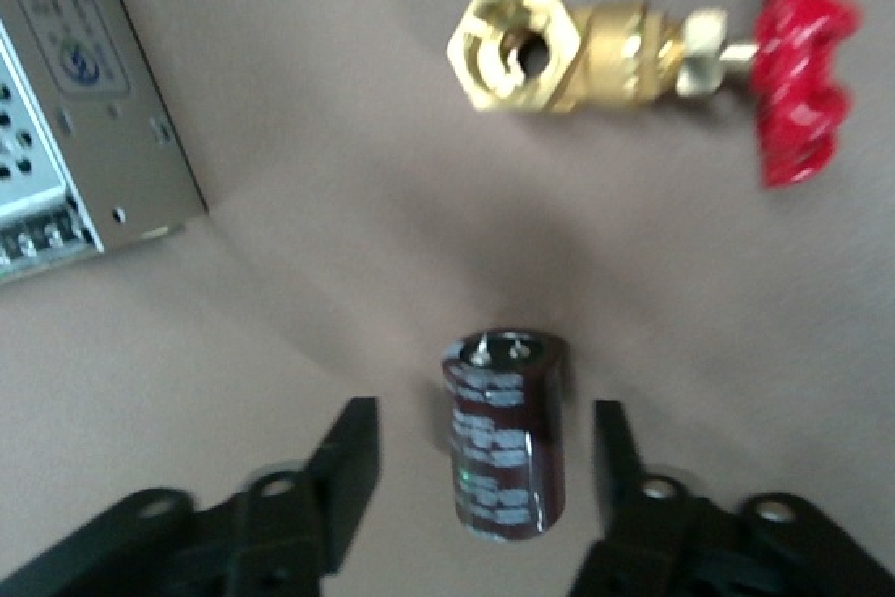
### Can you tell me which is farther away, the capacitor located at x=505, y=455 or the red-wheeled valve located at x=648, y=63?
the capacitor

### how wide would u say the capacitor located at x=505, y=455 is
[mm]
approx. 28mm

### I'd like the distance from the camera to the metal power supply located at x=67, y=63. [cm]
approx. 15cm

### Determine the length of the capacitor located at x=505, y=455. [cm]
approx. 5cm

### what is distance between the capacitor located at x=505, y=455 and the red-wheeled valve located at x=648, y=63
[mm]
approx. 94mm

